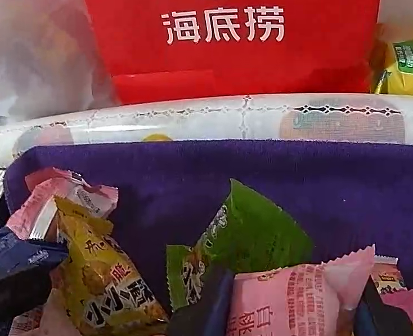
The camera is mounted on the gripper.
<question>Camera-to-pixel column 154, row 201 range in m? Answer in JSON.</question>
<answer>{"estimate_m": 0.242}</answer>
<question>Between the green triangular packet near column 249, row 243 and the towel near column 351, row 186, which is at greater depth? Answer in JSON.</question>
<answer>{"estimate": "towel"}</answer>
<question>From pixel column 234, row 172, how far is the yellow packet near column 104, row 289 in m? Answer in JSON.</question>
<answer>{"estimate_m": 0.113}</answer>
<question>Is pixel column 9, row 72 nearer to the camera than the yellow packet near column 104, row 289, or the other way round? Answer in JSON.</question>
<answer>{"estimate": "yellow packet near column 104, row 289"}</answer>
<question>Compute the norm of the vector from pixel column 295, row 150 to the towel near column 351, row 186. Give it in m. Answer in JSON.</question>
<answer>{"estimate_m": 0.043}</answer>
